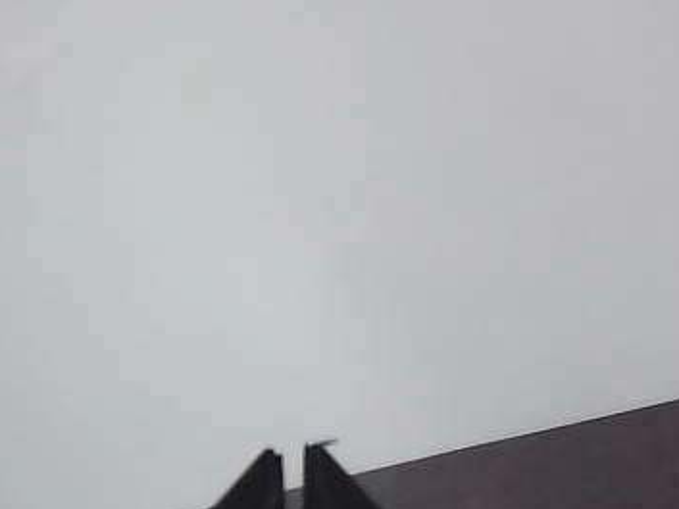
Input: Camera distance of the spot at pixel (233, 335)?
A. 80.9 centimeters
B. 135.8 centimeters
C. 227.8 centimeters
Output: A
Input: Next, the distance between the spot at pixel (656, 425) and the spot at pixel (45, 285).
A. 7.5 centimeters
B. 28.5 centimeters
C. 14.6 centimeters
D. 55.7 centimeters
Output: D
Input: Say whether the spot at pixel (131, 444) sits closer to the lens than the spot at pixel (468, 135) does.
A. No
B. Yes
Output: A
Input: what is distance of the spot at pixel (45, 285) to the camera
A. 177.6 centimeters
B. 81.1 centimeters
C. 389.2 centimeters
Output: B
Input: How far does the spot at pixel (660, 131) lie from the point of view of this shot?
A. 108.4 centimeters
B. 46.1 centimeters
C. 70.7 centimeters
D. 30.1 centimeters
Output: C
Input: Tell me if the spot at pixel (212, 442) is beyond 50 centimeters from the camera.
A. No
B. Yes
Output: B
